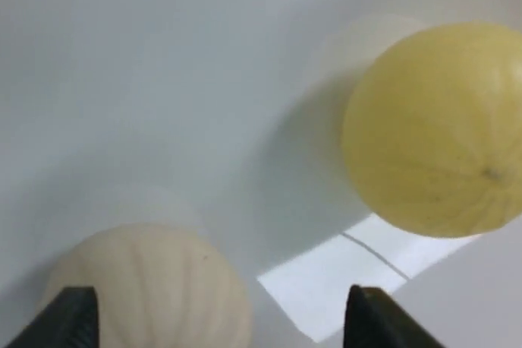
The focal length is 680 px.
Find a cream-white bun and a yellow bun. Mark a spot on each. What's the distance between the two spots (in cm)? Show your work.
Cream-white bun: pixel (161, 308), depth ~ 14.7 cm
Yellow bun: pixel (458, 126), depth ~ 15.0 cm
Gap in the image plane ~ 7.6 cm
Depth gap = 15.0 - 14.7 = 0.3 cm
Distance = sqrt(gap in the image plane**2 + depth gap**2) = sqrt(7.6**2 + 0.3**2) = 7.6 cm
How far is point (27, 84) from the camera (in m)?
0.16
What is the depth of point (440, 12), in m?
0.19
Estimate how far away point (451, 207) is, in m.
0.16
